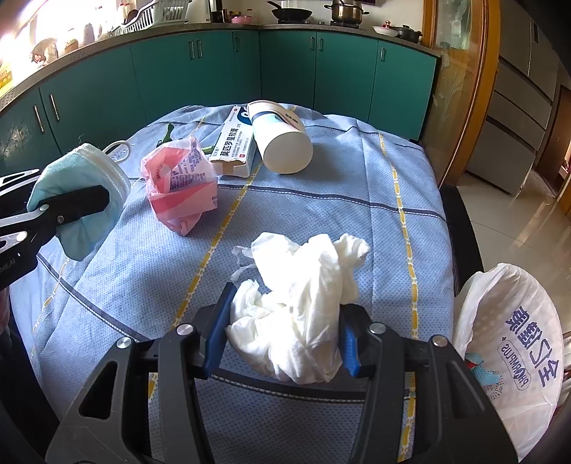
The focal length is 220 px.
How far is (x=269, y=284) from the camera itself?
0.093 metres

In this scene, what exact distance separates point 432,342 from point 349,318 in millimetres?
37

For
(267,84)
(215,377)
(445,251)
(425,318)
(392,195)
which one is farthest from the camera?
(267,84)

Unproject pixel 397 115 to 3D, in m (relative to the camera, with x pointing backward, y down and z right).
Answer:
(-1.274, -0.838, 0.825)

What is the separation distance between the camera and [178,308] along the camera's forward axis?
130mm

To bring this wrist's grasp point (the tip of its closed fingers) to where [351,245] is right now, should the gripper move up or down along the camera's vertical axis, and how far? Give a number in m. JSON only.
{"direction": "up", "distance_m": 0.030}

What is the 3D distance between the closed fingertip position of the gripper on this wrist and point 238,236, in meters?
0.064

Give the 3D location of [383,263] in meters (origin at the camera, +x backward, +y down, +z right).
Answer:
(-0.155, 0.024, 0.077)

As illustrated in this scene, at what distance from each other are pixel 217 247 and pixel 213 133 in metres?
0.228

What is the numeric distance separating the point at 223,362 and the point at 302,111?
378 millimetres

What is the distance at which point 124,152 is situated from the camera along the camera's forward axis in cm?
29.9

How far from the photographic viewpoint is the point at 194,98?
0.865 metres

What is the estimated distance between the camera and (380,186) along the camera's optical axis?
219 mm

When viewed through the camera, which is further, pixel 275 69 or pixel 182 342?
pixel 275 69

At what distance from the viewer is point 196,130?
0.322 metres

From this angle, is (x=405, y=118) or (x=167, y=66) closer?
(x=167, y=66)

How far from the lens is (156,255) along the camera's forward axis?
0.159 meters

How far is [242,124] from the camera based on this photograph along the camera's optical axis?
25.4cm

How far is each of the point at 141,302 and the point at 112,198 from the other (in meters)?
0.076

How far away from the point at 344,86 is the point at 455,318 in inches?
62.77

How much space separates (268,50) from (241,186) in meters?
1.596

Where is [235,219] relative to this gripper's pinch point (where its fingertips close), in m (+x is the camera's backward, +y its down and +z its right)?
(-0.055, -0.047, -0.042)

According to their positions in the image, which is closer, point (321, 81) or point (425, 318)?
point (425, 318)

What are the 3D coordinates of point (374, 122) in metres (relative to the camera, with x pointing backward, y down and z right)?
(-1.383, -0.807, 0.681)

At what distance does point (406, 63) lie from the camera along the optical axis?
37.74 inches

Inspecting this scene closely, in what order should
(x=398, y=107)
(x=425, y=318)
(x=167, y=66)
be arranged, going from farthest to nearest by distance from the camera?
(x=398, y=107) → (x=167, y=66) → (x=425, y=318)

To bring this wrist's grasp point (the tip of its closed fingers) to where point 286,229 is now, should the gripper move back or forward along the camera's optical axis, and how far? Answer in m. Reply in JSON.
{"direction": "forward", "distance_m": 0.047}
